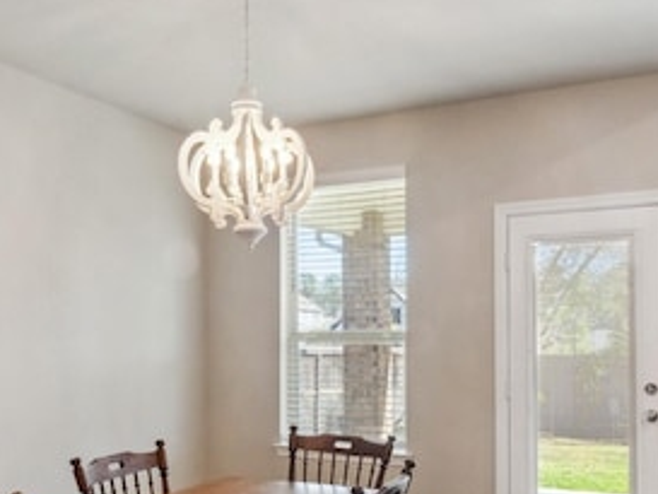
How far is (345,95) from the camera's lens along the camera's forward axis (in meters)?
4.48

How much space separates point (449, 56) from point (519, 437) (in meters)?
2.11

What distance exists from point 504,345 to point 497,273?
0.42 metres

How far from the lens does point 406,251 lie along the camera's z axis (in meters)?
4.69

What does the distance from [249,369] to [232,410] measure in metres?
0.32

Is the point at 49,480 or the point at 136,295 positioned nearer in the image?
the point at 49,480

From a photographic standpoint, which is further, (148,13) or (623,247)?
(623,247)

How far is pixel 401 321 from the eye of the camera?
467 centimetres

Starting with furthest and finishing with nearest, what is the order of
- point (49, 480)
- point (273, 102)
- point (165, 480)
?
point (273, 102) → point (49, 480) → point (165, 480)

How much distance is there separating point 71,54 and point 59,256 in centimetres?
106

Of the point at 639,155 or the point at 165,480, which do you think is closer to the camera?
the point at 165,480

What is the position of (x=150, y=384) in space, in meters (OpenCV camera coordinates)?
(-1.14, 0.88, 4.62)

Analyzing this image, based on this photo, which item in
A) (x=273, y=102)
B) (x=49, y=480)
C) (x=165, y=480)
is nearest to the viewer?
(x=165, y=480)

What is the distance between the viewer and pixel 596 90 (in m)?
4.34

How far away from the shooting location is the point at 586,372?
4149 millimetres

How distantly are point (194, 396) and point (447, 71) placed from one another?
263cm

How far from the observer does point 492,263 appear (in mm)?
4437

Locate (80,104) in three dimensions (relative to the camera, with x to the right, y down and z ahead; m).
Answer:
(-1.42, -0.79, 4.32)

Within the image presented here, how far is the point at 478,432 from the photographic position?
4.35 m

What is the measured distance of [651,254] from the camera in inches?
161

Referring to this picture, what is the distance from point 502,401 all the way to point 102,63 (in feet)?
9.35

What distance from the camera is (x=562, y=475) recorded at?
4.13 metres

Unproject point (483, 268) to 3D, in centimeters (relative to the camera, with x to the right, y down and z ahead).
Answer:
(90, 15, 446)
